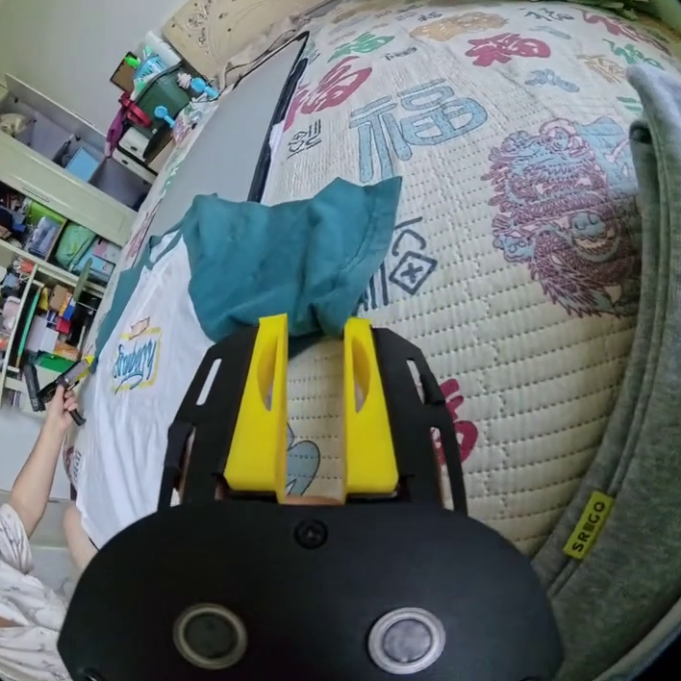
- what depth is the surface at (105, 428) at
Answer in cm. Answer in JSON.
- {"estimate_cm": 44.0}
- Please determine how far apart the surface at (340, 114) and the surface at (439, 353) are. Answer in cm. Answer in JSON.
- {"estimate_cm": 41.4}
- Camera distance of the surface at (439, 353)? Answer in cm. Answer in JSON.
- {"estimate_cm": 19.6}
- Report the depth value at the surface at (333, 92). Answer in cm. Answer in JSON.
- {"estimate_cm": 39.6}
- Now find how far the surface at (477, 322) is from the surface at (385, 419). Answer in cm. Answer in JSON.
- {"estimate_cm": 14.5}
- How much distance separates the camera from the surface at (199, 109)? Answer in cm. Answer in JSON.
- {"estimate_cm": 117.5}
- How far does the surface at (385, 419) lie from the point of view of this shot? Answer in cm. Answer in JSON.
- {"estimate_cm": 7.7}
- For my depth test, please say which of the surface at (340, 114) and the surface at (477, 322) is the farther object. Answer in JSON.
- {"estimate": "surface at (340, 114)"}
